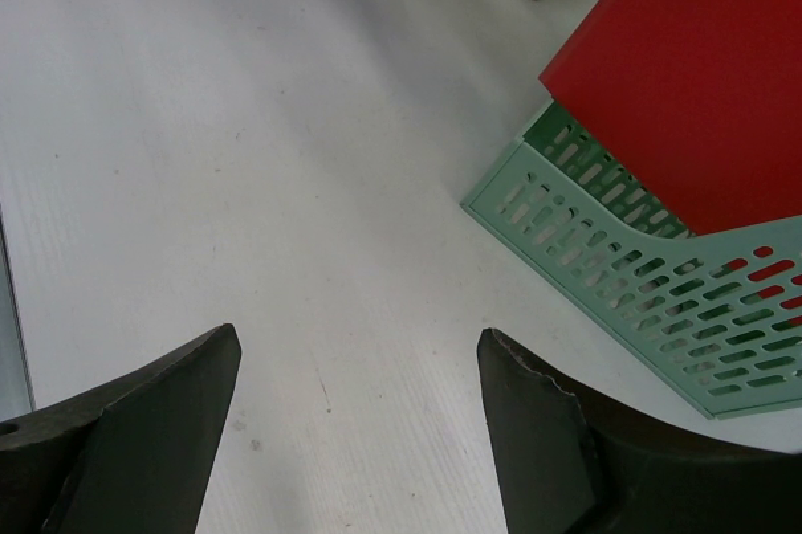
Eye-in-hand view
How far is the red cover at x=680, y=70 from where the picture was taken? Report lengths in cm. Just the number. 29
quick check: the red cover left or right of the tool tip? right
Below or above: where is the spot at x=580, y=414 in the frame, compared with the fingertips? below
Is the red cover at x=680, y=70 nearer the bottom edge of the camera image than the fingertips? no
